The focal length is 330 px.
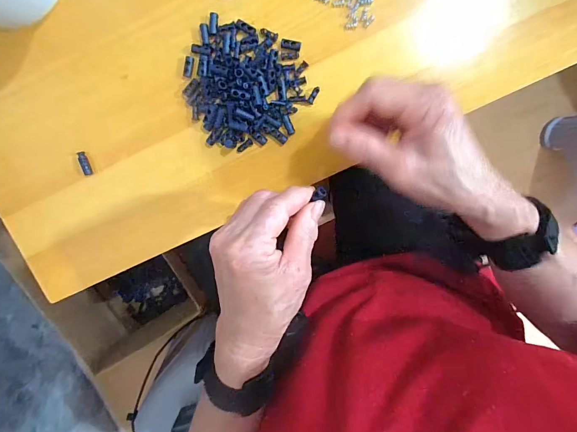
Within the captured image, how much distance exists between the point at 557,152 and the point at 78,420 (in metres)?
1.35

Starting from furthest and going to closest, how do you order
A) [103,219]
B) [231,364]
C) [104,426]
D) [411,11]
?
[104,426], [103,219], [411,11], [231,364]

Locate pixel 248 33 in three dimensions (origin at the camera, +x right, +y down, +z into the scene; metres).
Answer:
(-0.036, -0.168, 0.297)

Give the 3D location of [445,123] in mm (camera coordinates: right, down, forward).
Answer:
(99, -58, 204)

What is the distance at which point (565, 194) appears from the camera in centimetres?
77.9

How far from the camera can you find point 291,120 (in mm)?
309

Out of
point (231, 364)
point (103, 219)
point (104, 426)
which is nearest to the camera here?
point (231, 364)

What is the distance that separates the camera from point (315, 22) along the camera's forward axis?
0.29 meters

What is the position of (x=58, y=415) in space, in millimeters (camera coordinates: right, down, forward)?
(-562, 487, 832)

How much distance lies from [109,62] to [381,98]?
0.26 meters

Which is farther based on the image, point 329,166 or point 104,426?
point 104,426

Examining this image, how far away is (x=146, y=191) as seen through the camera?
343 mm

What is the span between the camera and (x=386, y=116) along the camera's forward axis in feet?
0.72

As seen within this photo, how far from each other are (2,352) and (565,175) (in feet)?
4.56

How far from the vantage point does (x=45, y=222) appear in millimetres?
349

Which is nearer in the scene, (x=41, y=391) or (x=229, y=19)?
(x=229, y=19)

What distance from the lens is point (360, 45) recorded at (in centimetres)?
29.7

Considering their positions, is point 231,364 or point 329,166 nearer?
point 231,364

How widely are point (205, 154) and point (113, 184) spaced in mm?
103

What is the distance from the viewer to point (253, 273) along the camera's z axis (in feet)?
0.69

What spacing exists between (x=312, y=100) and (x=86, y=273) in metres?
0.30

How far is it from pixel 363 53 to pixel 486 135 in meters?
0.70

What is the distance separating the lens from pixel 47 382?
0.85 meters
